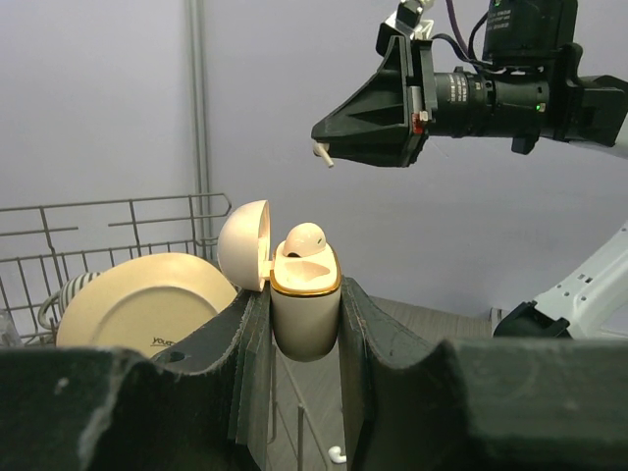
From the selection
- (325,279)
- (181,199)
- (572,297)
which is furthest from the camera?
(181,199)

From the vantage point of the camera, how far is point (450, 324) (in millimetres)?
738

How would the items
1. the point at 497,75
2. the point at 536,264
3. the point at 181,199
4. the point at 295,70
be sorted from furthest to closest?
the point at 181,199
the point at 295,70
the point at 536,264
the point at 497,75

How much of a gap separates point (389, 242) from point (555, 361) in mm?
816

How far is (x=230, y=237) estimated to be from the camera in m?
0.11

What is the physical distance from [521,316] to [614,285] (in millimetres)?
106

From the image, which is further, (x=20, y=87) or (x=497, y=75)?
(x=20, y=87)

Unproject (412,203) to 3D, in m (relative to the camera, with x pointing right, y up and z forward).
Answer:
(0.201, 0.070, 0.795)

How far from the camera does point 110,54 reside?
0.72m

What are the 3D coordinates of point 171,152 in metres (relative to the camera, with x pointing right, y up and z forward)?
(-0.336, 0.199, 0.897)

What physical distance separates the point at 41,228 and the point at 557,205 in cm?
91.8

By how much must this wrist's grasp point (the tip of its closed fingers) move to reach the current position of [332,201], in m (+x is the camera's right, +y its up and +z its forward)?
(0.042, 0.099, 0.718)

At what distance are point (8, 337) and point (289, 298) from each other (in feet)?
1.70

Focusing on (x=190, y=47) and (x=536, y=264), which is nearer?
(x=536, y=264)

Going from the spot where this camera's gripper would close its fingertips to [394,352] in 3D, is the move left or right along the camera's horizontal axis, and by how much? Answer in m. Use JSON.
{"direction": "right", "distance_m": 0.019}

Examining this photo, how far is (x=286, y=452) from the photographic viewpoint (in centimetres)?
44.5

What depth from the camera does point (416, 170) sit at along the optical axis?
2.537 ft

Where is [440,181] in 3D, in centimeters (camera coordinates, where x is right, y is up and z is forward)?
(24.8, 11.2, 76.2)

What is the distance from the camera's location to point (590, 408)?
0.101 ft

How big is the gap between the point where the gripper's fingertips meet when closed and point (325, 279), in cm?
3.4

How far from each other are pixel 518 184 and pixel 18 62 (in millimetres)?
865

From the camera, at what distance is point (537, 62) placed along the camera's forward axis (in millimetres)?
330

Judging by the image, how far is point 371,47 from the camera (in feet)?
2.46

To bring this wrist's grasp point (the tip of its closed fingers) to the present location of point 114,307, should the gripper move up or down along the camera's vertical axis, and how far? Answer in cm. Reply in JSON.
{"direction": "down", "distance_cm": 5.3}

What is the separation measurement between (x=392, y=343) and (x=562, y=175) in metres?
0.74

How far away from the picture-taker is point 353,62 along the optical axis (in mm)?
771

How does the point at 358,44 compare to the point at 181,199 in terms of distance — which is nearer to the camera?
the point at 358,44
